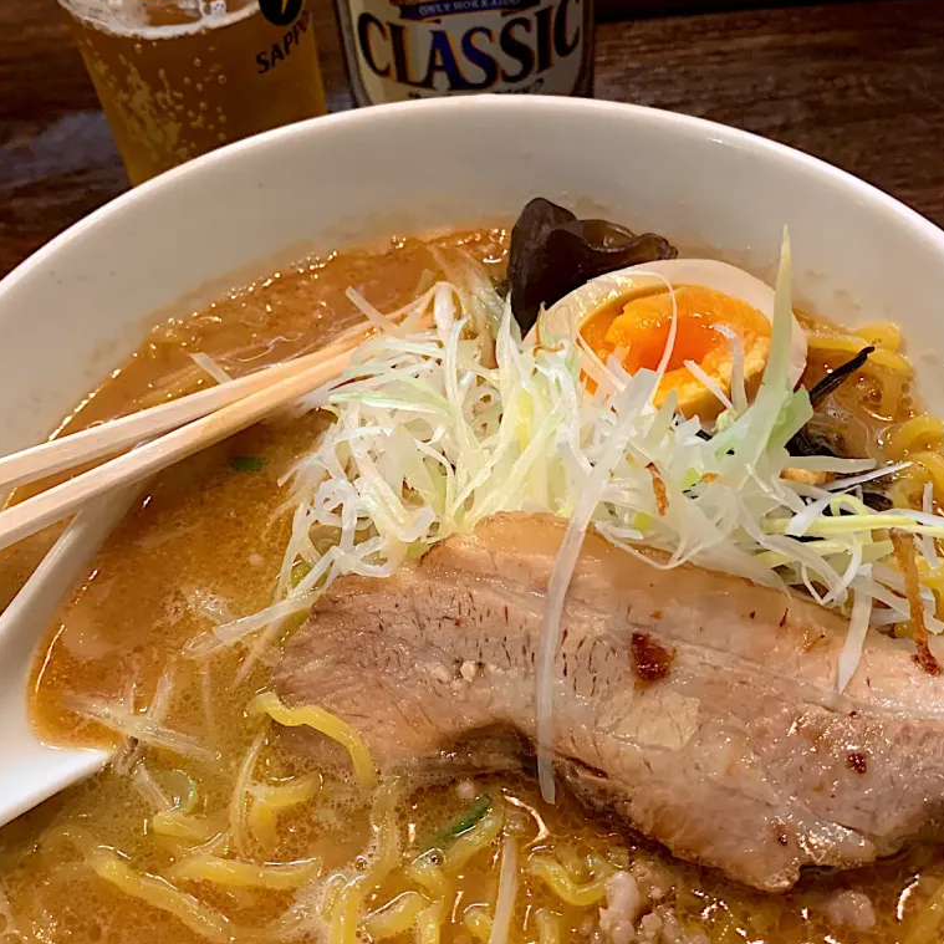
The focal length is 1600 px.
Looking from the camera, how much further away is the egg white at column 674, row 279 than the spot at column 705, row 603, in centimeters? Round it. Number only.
5
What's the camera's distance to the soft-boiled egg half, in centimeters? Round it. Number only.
32
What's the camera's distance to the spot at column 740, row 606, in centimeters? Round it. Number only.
28
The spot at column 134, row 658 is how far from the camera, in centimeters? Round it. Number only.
30
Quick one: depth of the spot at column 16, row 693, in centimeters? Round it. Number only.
29
